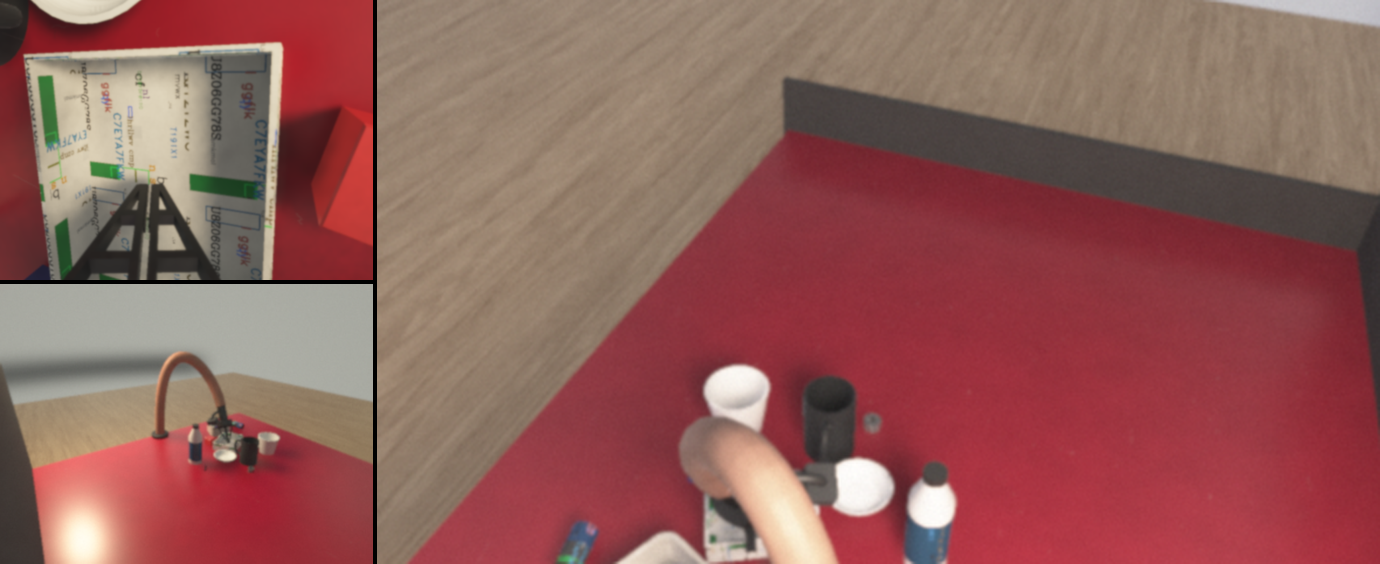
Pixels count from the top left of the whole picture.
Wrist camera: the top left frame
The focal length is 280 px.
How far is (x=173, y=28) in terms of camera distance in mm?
128

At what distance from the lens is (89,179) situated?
0.162 meters

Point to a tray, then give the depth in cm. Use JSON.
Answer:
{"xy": [170, 143], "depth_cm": 14.1}

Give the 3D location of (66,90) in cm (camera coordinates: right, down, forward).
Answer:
(-6.0, -2.5, 13.8)

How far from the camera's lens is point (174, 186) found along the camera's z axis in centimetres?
14.6

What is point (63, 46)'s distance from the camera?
0.151 meters

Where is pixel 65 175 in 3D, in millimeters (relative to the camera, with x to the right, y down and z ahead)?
(-62, 18, 143)

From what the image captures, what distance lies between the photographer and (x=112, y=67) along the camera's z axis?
0.461 feet

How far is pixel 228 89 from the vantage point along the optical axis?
4.90 inches

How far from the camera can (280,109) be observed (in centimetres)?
12.2

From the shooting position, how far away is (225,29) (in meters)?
0.121

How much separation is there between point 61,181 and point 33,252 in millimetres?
96
